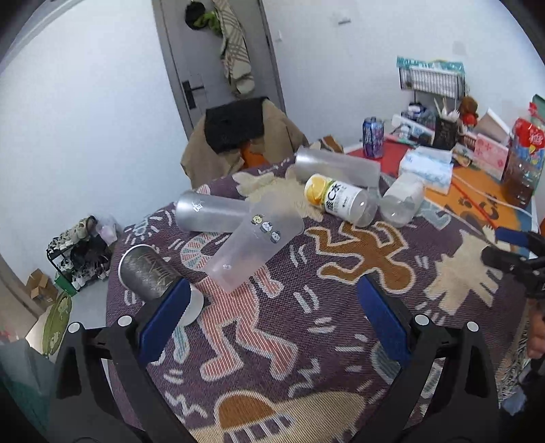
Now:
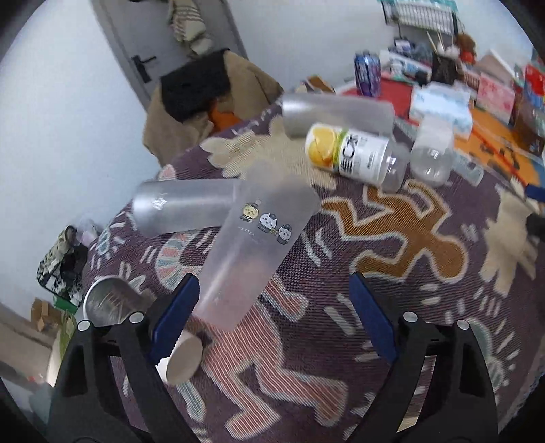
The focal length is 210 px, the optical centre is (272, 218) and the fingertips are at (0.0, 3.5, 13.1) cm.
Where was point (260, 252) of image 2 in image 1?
[258, 244]
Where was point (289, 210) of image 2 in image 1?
[283, 226]
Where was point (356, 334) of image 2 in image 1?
[311, 313]
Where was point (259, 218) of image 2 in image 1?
[262, 223]
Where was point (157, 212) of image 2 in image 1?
[194, 213]
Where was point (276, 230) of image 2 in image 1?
[271, 233]
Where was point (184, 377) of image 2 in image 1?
[183, 324]
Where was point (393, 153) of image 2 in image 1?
[369, 200]
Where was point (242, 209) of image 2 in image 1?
[253, 217]
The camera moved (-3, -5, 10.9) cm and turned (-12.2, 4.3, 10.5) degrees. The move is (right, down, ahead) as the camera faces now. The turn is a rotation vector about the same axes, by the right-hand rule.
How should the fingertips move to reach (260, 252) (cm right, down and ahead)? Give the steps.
Match in image 1: (258, 244)
Lens distortion: small
Corrected for the turn = (258, 244) rotated by (12.2, -4.3, -10.5) degrees = (243, 203)
Disparity in y = 203 - 252 = -49 px
Pixels from centre = 203 - 218 = -15 px
Depth = (focal length × move down - pixels from centre × move ahead) / disparity = (210 × (-5) - (-15) × 10.9) / (-49) = (-1050 - (-163.5)) / (-49) = -886.5 / (-49) = 18.1 cm
Right of the camera = (x - centre x) × depth / focal length = (260 - 272) × 18.1 / 210 = -1.0 cm
Down from the camera = (y - centre y) × depth / focal length = (252 - 218) × 18.1 / 210 = 2.9 cm
From the fingertips = (right, down, depth) - fingertips = (-1.0, 2.9, 18.1) - (0.0, 3.5, 13.1) = (-1.0, -0.6, 5.0) cm
Would the fingertips close on that exact spot? no
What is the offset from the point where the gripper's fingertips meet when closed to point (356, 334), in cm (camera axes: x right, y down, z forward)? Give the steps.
Match in image 1: (311, 313)
Lens distortion: too large to triangulate
Estimated depth ≈ 16.2 cm
Right of the camera ≈ 7.7 cm
Down from the camera ≈ 10.8 cm
From the fingertips = (right, down, depth) - fingertips = (7.7, 10.8, 16.2) - (0.0, 3.5, 13.1) = (7.7, 7.3, 3.1) cm
Would the fingertips close on that exact spot? no
